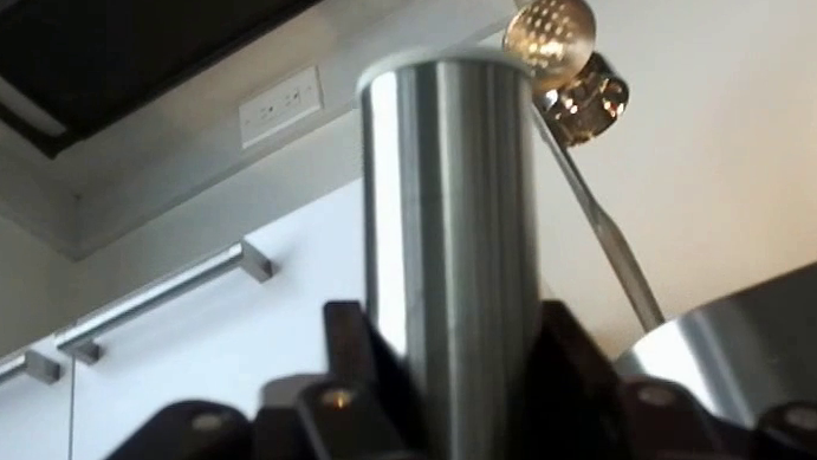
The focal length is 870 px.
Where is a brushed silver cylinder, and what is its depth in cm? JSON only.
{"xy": [449, 187], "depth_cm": 14.9}
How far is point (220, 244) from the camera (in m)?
1.119
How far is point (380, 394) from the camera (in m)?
0.127
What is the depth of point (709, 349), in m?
0.258
